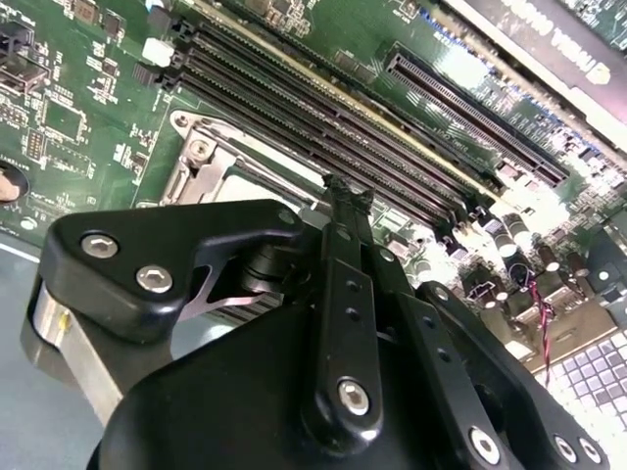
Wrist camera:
Looking at this photo, what's the depth of the spot at (36, 214)? Answer in a sentence.
In camera coordinates, the spot at (36, 214) has a depth of 20.4 cm.

What distance separates the spot at (364, 29) from the camera? Answer in a sentence.
The spot at (364, 29) lies at roughly 13.8 cm from the camera.

Where along the depth axis is the spot at (395, 93), counting from the camera? Answer in a sentence.
From where the picture was taken, the spot at (395, 93) is about 15.1 cm away.

Give me the range from the camera to the spot at (307, 195). Answer in a sentence.
The camera sees the spot at (307, 195) at a depth of 17.8 cm.

Tell me how far into the scene the spot at (517, 113) sits, measured from the camera. Answer in a sentence.
The estimated depth of the spot at (517, 113) from the camera is 15.2 cm.

How far does the camera sit from the spot at (174, 74)? Answer in a sentence.
The spot at (174, 74) has a depth from the camera of 14.1 cm.

